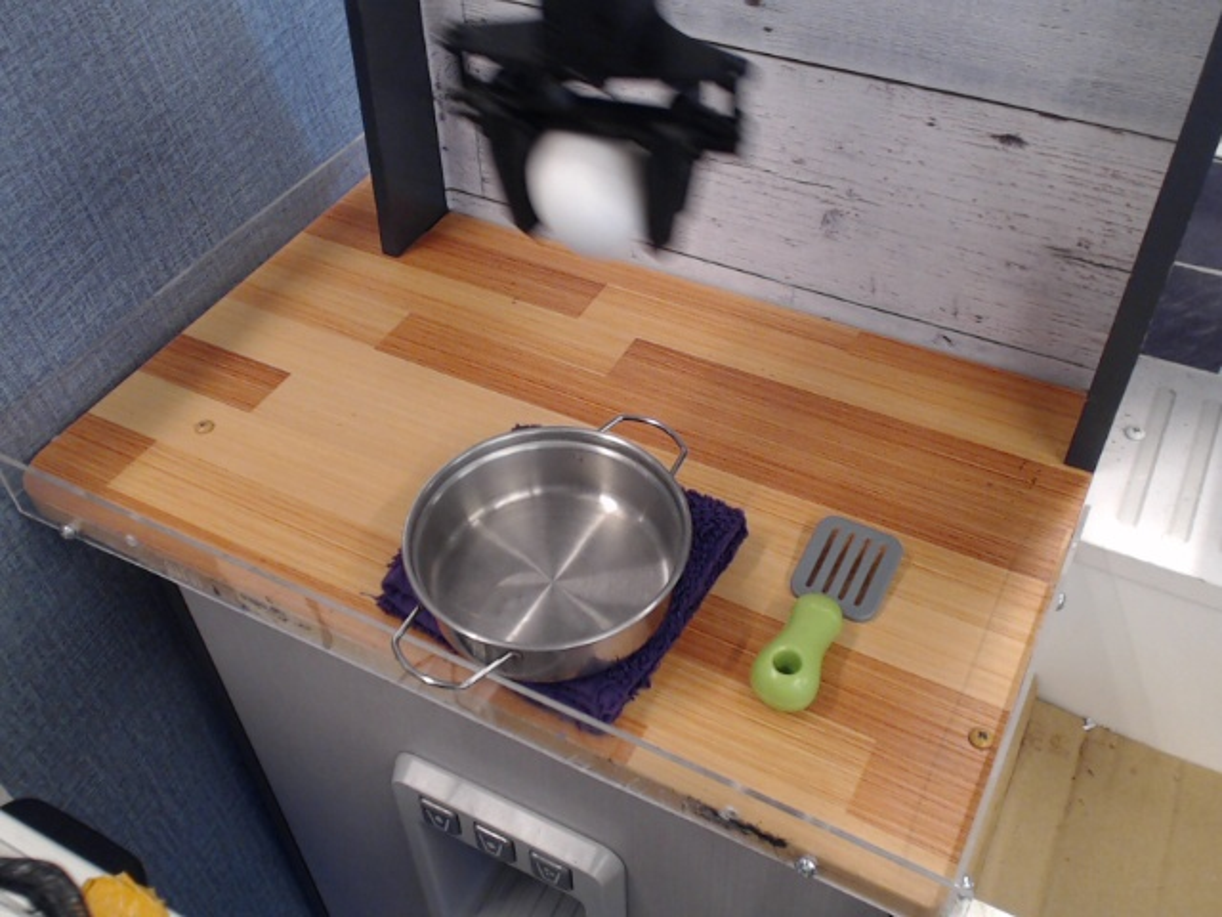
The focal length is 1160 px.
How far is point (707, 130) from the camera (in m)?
0.369
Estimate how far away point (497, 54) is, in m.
0.369
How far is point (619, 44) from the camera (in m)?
0.351
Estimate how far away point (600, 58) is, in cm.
35.5
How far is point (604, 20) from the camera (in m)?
0.346
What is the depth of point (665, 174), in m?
0.375
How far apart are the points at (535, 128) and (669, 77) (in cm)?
5.8
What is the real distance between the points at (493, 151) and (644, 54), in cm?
6.1
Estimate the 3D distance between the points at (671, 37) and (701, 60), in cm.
1.7
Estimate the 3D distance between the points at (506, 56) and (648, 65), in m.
0.046
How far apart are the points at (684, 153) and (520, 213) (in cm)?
6.9
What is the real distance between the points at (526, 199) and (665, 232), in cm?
5.1
